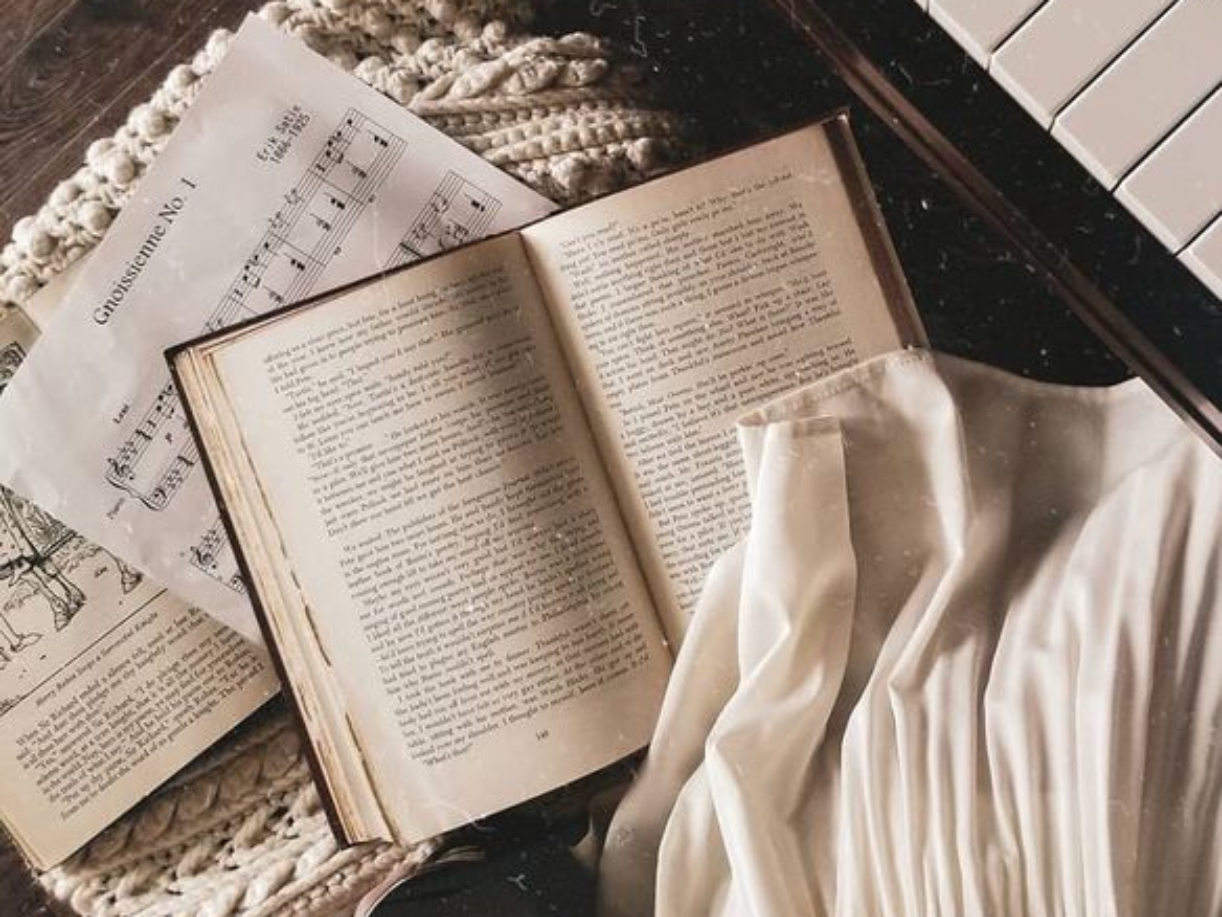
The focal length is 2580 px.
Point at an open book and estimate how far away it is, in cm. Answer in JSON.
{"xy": [524, 470], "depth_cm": 87.0}
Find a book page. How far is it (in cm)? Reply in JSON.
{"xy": [442, 534], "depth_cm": 86.5}
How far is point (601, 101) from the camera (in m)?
0.916
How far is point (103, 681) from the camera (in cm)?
91.5
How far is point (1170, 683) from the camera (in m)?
0.768
